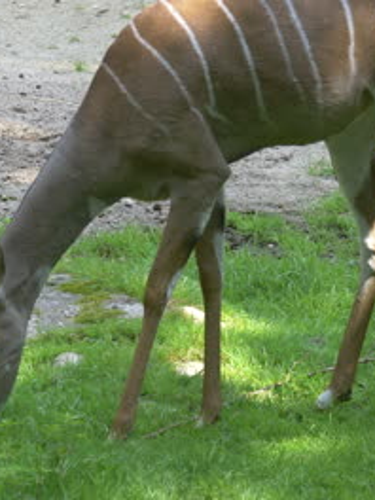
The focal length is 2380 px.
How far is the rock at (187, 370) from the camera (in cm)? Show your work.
Edges: (174, 368), (203, 368)
Real span ≈ 14.4 cm
Span in pixels = 203 - 174 = 29 px
Depth = focal length · real span / span in pixels = 2380 · 14.4 / 29 = 1181.8 cm
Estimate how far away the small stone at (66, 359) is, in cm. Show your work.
Edges: (53, 360), (82, 357)
Real span ≈ 14.3 cm
Span in pixels = √((82 - 53)² + (360 - 357)²) = 29 px
Depth = focal length · real span / span in pixels = 2380 · 14.3 / 29 = 1173.6 cm
